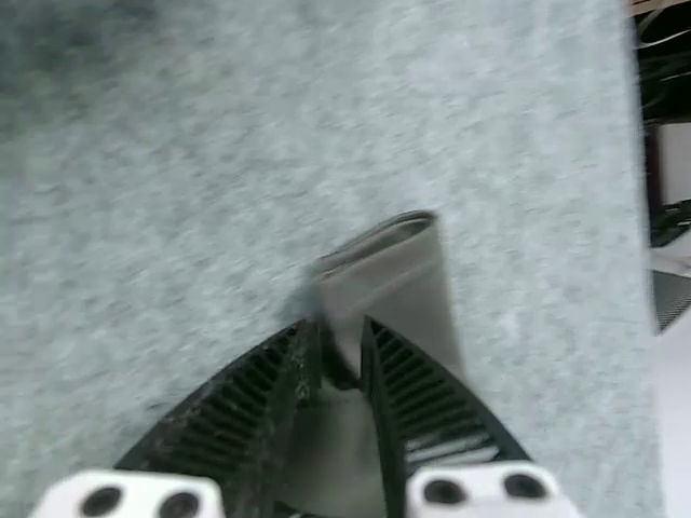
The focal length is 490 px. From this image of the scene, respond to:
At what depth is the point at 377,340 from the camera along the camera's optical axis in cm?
12.0

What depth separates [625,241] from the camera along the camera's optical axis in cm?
25.4

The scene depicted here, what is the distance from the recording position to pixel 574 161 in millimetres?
230

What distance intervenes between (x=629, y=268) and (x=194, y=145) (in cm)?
22.9

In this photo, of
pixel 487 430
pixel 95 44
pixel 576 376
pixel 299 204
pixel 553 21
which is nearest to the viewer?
pixel 487 430

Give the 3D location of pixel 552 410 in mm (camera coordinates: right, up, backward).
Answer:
(108, -81, -250)

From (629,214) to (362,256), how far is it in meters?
0.171

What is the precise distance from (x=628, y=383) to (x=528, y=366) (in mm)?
83

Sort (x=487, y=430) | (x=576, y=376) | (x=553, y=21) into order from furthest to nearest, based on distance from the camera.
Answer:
(x=576, y=376) → (x=553, y=21) → (x=487, y=430)

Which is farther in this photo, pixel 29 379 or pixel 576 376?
pixel 576 376

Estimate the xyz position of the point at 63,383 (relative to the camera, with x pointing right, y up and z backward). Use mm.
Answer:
(-80, -38, -142)

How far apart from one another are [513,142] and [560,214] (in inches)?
1.77

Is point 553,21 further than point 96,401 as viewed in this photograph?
Yes

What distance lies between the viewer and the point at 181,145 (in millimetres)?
145

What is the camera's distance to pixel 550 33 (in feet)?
0.690

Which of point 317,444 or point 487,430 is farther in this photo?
point 317,444

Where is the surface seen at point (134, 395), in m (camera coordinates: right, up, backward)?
(-0.063, -0.044, -0.152)

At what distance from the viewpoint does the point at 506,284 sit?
0.720 ft

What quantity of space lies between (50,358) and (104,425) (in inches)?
1.06

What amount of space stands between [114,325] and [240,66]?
0.283 ft

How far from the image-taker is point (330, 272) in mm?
152

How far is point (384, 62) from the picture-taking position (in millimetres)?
175

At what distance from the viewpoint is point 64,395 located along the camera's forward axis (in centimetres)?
14.2
